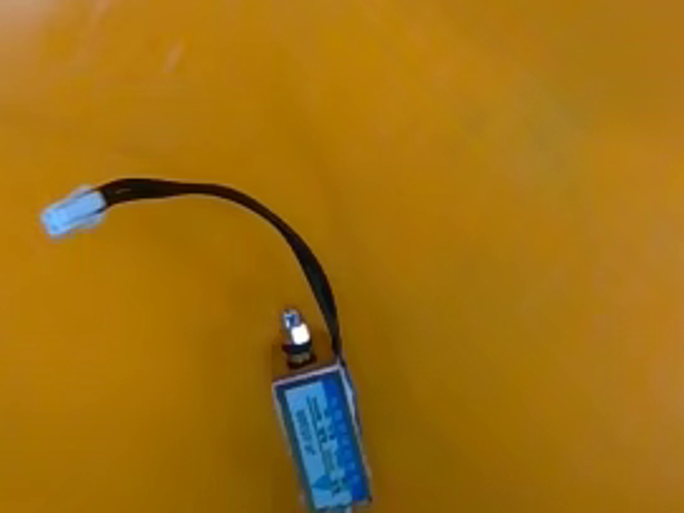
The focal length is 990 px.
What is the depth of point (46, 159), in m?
0.186
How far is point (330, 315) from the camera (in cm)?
19.5
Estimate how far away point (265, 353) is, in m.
0.195
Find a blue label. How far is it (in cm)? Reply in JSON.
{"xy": [320, 423], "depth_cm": 18.6}
